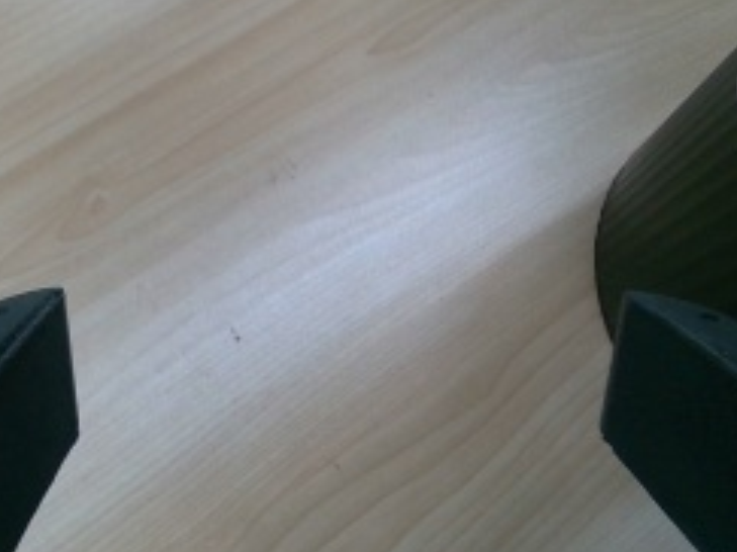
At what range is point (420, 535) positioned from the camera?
0.275 metres

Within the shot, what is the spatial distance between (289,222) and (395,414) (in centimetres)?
10.0

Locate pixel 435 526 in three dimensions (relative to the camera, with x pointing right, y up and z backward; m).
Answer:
(0.027, -0.105, -0.277)

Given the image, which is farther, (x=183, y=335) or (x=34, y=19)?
(x=34, y=19)

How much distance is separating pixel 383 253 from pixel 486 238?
50 millimetres

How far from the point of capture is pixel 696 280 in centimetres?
24.8

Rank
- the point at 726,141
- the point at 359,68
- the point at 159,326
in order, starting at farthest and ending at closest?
1. the point at 359,68
2. the point at 159,326
3. the point at 726,141

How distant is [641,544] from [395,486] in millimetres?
105

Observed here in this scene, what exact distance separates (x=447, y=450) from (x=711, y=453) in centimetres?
21.2

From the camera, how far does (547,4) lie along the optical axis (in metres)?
0.366

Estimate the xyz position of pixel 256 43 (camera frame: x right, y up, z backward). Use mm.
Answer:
(-58, 118, -334)

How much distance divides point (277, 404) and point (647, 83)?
0.817 feet

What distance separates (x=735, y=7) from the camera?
383 millimetres

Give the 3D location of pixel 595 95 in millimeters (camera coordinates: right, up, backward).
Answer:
(113, 91, -352)

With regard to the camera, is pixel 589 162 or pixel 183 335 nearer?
pixel 183 335

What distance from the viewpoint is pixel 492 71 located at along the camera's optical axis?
0.348m

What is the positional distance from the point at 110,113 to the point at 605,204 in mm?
242

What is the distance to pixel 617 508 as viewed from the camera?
0.956ft

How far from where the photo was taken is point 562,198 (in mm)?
332

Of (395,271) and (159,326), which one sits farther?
(395,271)

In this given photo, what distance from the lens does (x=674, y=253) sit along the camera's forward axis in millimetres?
259

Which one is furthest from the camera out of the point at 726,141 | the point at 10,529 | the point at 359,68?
the point at 359,68

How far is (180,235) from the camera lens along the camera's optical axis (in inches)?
11.74
